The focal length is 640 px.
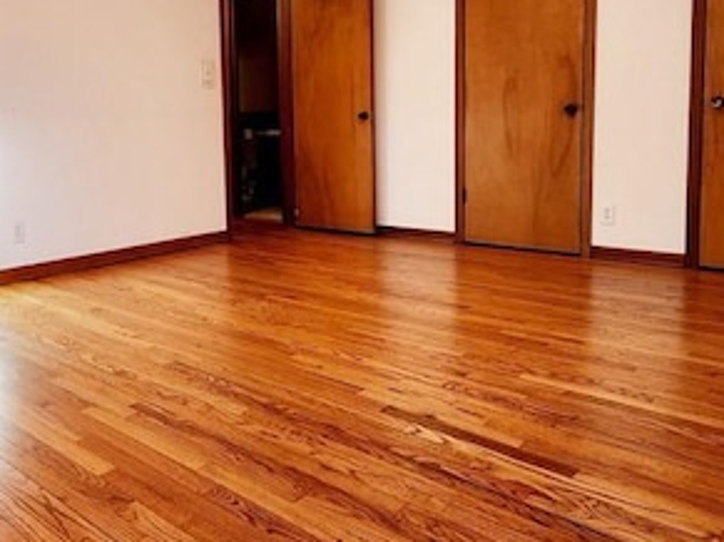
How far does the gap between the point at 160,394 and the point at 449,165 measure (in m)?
3.23

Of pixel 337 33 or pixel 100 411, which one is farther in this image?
pixel 337 33

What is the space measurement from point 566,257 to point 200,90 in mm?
2729

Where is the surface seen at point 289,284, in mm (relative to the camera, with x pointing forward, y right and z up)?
(3513, -427, -51)

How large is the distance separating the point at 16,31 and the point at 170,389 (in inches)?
98.1

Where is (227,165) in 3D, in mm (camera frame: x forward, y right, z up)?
(4785, -1074, 844)

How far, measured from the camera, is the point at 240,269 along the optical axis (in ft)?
12.7

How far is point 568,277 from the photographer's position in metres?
3.79

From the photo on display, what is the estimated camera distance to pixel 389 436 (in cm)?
186

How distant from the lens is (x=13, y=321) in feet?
9.06

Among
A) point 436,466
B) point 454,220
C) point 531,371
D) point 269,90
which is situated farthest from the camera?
point 269,90

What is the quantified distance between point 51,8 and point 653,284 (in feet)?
12.1

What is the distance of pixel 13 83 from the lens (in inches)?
129

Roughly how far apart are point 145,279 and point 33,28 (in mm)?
1626

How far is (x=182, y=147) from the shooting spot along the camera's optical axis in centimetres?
438

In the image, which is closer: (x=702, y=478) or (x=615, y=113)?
(x=702, y=478)

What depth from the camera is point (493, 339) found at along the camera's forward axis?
2.67 metres

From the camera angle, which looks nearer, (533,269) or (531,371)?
(531,371)

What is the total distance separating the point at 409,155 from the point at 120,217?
2219 millimetres

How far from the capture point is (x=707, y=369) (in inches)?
96.0

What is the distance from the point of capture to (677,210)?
4024mm

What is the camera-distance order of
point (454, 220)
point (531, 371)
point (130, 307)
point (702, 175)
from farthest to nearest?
point (454, 220) → point (702, 175) → point (130, 307) → point (531, 371)

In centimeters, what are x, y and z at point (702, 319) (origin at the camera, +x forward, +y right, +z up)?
(302, 138, -16)
